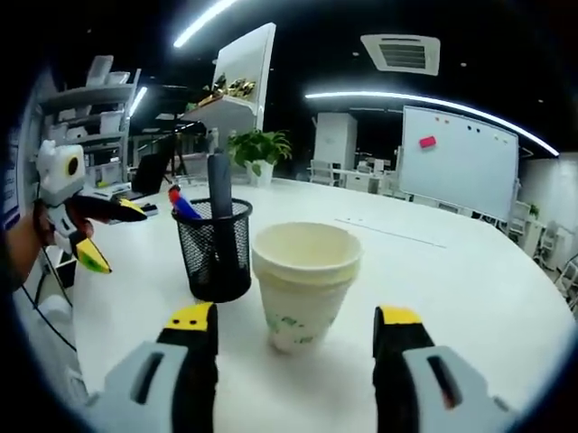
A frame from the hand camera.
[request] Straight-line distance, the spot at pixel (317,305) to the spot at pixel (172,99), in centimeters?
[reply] 138.5 cm
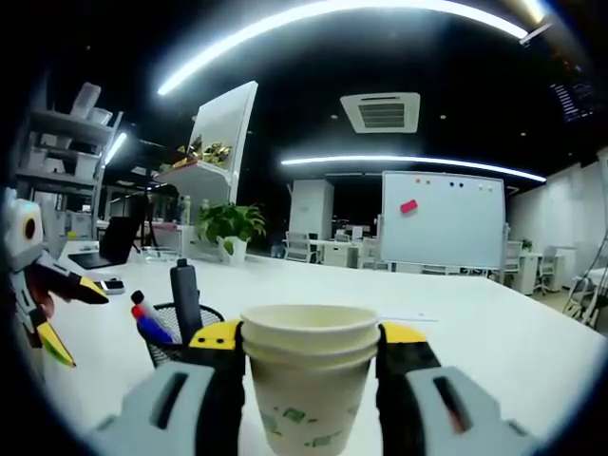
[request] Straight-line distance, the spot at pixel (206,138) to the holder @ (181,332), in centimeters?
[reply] 169.8 cm
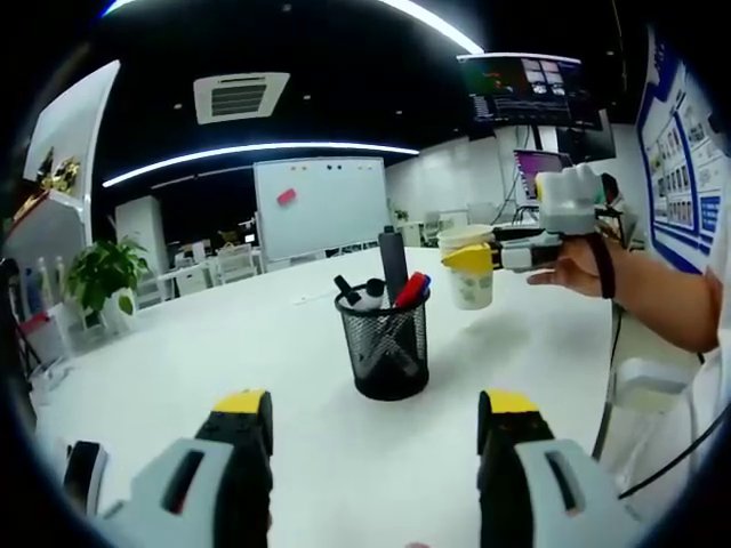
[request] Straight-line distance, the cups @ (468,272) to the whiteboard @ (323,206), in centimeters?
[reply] 128.8 cm
